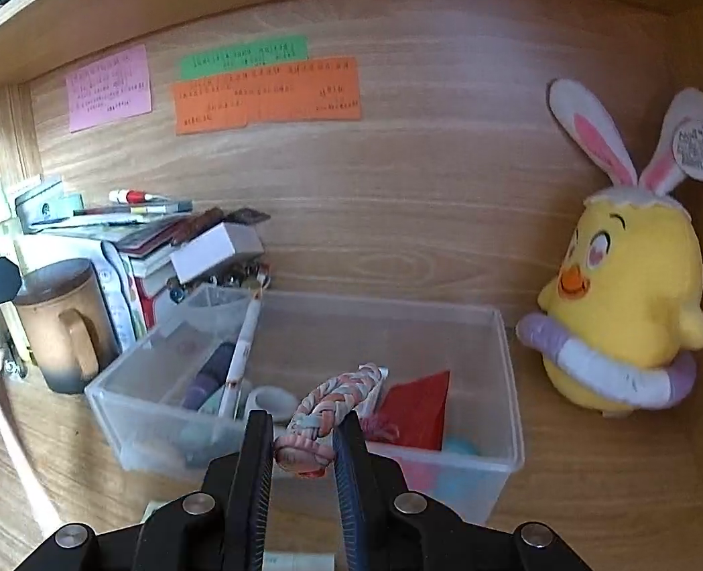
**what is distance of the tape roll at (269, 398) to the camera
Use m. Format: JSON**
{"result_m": 0.284}

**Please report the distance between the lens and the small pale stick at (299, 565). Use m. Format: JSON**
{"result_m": 0.180}

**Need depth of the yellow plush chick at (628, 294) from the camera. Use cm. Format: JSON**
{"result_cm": 23.8}

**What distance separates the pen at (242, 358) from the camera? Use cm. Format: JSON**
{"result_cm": 29.8}

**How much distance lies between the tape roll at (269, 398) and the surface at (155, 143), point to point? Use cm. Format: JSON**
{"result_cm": 33.5}

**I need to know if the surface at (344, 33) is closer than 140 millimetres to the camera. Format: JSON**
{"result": false}

